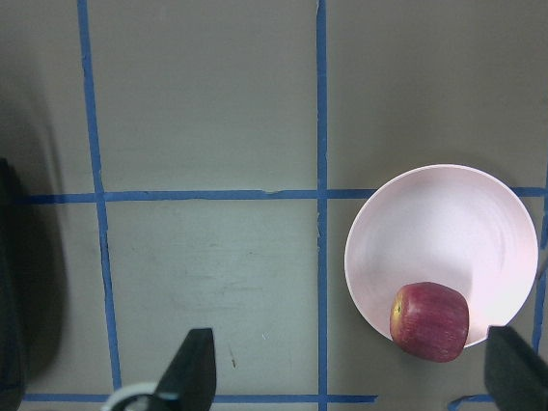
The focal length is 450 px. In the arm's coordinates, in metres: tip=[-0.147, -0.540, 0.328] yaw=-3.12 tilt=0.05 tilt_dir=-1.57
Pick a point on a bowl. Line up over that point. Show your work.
Bowl: pixel (445, 224)
Spot straight below the gripper: (334, 219)
Error right in the picture: about 0.117 m
Error up in the picture: about -0.007 m
Picture right, in the arm's axes = (cos(yaw), sin(yaw)) = (cos(-3.12), sin(-3.12)) = (-1.000, -0.022)
Picture up, in the arm's axes = (-sin(yaw), cos(yaw)) = (0.022, -1.000)
Move = error right * picture right + error up * picture up = 0.117 * (-1.000, -0.022) + (-0.007) * (0.022, -1.000) = (-0.117, 0.004) m
New position = tip + move = (-0.147, -0.540) + (-0.117, 0.004) = (-0.264, -0.536) m
Distance to move = sqrt((-0.117)^2 + 0.004^2) = 0.117 m
Lined up before the move (within 0.02 m)? 0.117 >= 0.02, so no
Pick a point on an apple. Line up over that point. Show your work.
Apple: pixel (429, 314)
Spot straight below the gripper: (334, 219)
Error right in the picture: about 0.086 m
Error up in the picture: about -0.082 m
Picture right, in the arm's axes = (cos(yaw), sin(yaw)) = (cos(-3.12), sin(-3.12)) = (-1.000, -0.022)
Picture up, in the arm's axes = (-sin(yaw), cos(yaw)) = (0.022, -1.000)
Move = error right * picture right + error up * picture up = 0.086 * (-1.000, -0.022) + (-0.082) * (0.022, -1.000) = (-0.088, 0.080) m
New position = tip + move = (-0.147, -0.540) + (-0.088, 0.080) = (-0.235, -0.460) m
Distance to move = sqrt((-0.088)^2 + 0.080^2) = 0.119 m
Lined up before the move (within 0.02 m)? 0.119 >= 0.02, so no
